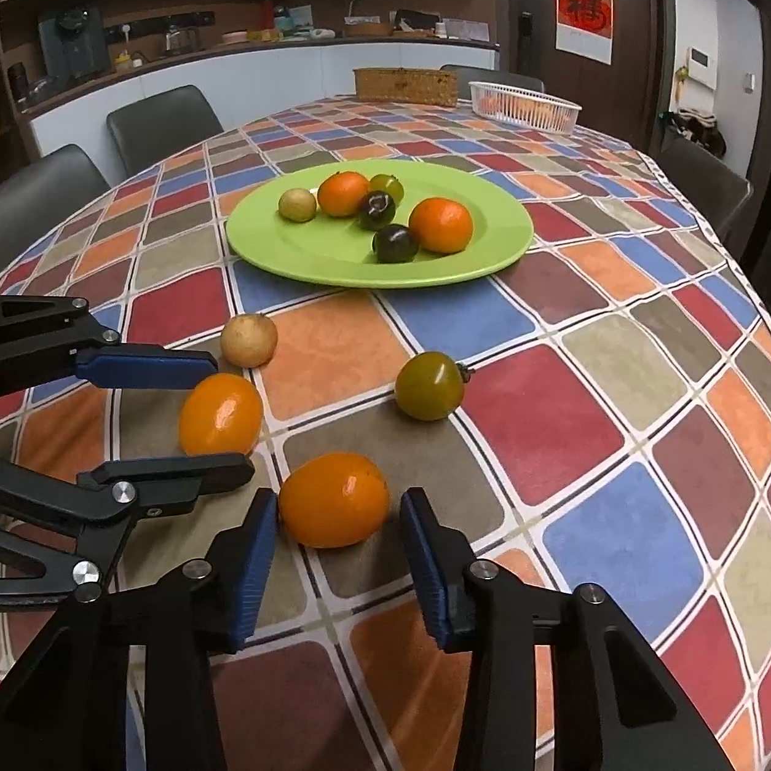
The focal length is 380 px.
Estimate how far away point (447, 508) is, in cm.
12.9
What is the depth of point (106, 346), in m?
0.129
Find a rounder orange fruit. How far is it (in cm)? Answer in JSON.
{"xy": [334, 499], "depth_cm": 10.8}
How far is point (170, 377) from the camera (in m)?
0.144
